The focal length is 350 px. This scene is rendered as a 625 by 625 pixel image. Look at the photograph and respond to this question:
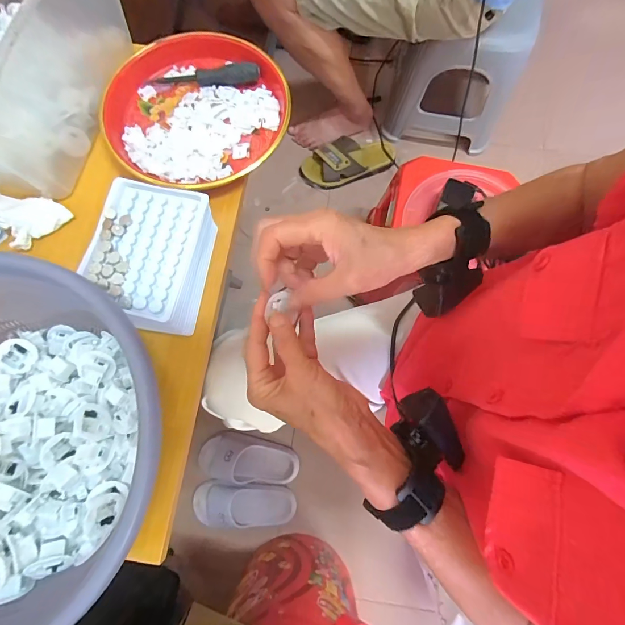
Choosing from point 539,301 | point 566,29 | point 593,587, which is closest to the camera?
point 593,587

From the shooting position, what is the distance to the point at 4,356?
12.85 inches

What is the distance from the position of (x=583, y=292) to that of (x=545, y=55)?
1.419m

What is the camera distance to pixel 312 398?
9.35 inches

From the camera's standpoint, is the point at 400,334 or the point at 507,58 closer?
the point at 400,334

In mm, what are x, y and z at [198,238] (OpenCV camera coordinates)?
(-112, -72, 339)

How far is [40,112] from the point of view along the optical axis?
0.416m

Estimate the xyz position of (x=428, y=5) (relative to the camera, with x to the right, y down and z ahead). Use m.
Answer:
(0.213, -0.563, 0.635)

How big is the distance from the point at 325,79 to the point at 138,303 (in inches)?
31.77

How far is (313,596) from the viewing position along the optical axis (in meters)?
0.549

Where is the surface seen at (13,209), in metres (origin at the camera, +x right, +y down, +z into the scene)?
(-0.330, -0.114, 0.382)

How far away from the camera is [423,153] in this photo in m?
1.033

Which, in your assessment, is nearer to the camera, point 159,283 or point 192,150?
point 159,283

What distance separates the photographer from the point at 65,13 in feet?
1.385

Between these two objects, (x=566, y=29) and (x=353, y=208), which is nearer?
(x=353, y=208)

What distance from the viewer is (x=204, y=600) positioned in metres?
0.722

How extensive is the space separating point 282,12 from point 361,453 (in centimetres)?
81.1

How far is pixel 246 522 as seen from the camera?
29.70 inches

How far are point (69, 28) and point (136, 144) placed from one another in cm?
18.3

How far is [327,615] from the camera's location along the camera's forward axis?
516mm

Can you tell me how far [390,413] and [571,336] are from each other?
22.1 centimetres

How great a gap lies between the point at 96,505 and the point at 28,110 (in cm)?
44.4

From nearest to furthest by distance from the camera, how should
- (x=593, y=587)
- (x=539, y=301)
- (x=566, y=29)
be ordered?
(x=593, y=587) < (x=539, y=301) < (x=566, y=29)
